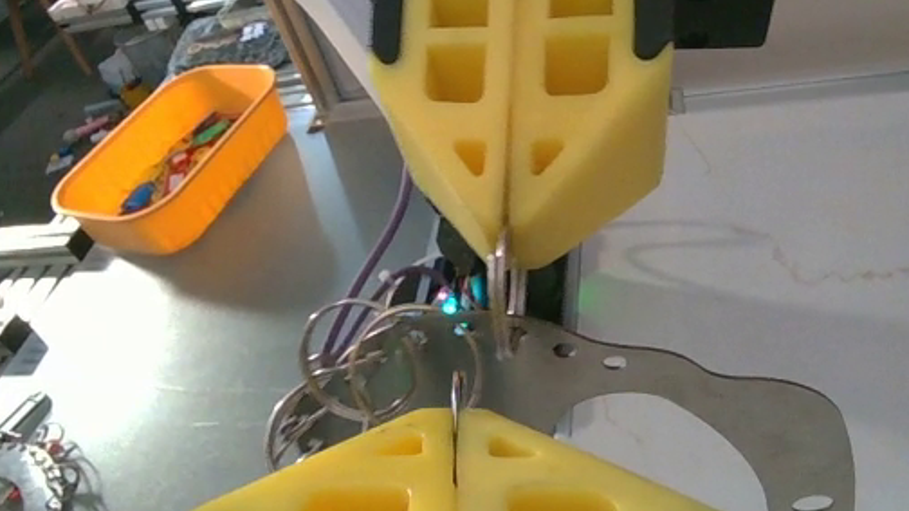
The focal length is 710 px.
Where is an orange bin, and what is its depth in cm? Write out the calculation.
Position in the image: (89, 195)
Edges: (97, 241), (270, 68)
Size in the image = √((270 - 97)² + (241 - 68)²) = 245 px
Real size ≈ 24.7 cm
Distance from the camera = focal length · real size / size in the image = 710 · 24.7 / 245 = 71.6 cm
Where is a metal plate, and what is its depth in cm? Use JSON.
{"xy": [13, 463], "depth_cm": 52.6}
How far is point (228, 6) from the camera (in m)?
1.062
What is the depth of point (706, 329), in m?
0.474
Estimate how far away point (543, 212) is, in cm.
10.8
